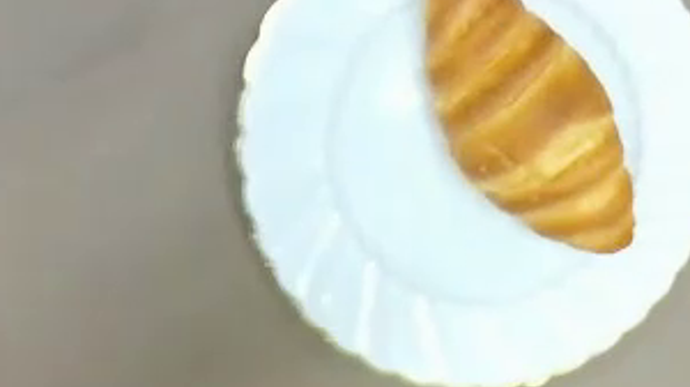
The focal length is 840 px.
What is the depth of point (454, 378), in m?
0.378
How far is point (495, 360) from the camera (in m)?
0.381
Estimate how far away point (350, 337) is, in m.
0.366
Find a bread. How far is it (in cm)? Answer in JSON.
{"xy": [527, 109], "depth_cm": 32.7}
